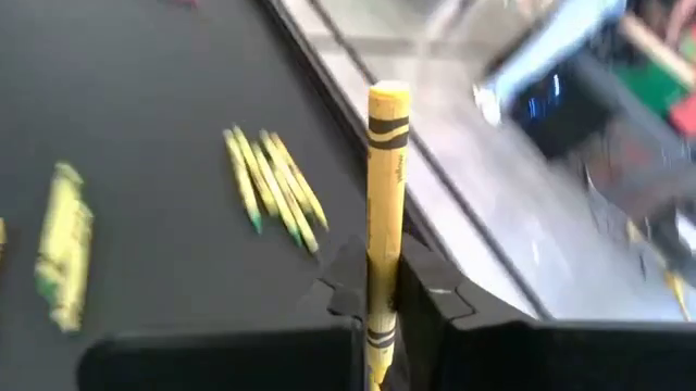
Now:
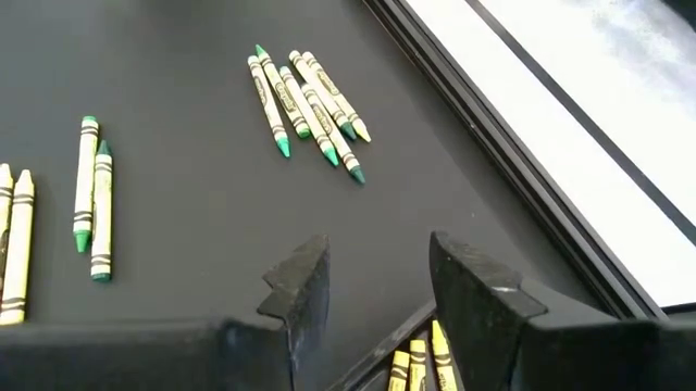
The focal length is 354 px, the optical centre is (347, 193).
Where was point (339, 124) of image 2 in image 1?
[303, 209]
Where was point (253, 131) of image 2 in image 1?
[227, 202]
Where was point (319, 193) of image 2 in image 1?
[280, 263]
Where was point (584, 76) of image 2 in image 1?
[472, 181]
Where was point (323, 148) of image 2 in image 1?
[287, 224]
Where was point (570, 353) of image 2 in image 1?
on the gripper
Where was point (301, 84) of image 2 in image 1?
[271, 166]
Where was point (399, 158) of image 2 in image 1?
[347, 239]
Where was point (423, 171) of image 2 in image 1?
hidden
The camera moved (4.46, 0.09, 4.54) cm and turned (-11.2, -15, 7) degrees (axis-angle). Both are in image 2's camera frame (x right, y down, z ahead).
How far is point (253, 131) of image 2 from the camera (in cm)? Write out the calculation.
In image 1: (227, 202)
Lens distortion: small
Without the rotation = (227, 202) rotated by (11.2, 15, -7) degrees = (321, 142)
Shift in x = 321 - 253 = 68 px
Pixels from centre = 321 - 347 = -26 px
Depth = (focal length × move right - pixels from centre × move ahead) / shift = (354 × 4.46 - (-26) × 4.54) / 68 = (1578.84 - (-118.04)) / 68 = 1696.88 / 68 = 25.0 cm
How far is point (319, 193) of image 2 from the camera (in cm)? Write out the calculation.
In image 1: (280, 263)
Lens distortion: small
Without the rotation = (280, 263) rotated by (11.2, 15, -7) degrees = (379, 194)
Shift in x = 379 - 319 = 60 px
Pixels from centre = 379 - 347 = 32 px
Depth = (focal length × move right - pixels from centre × move ahead) / shift = (354 × 4.46 - 32 × 4.54) / 60 = (1578.84 - 145.28) / 60 = 1433.56 / 60 = 23.9 cm
